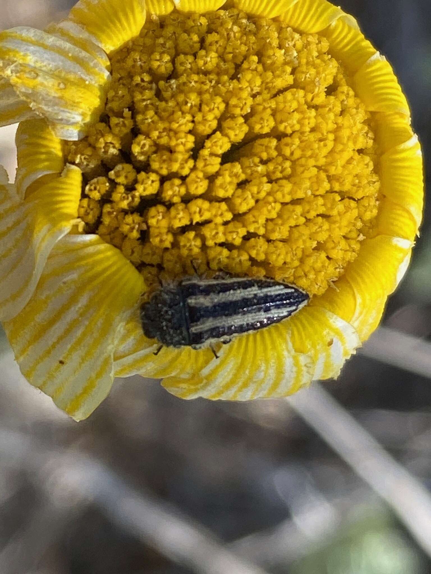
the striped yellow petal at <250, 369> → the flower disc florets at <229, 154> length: 0.01 m.
